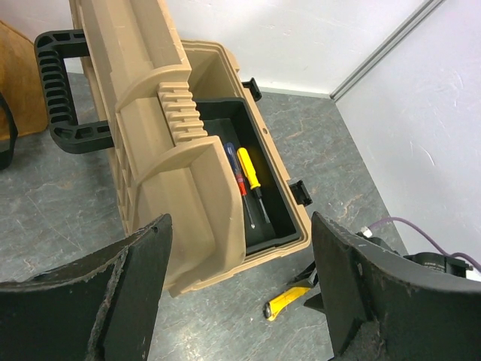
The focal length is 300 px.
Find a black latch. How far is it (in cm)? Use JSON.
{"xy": [297, 188], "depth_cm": 57.1}
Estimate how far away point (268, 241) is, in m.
0.455
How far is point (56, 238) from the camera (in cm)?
47.7
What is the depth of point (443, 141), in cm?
79.9
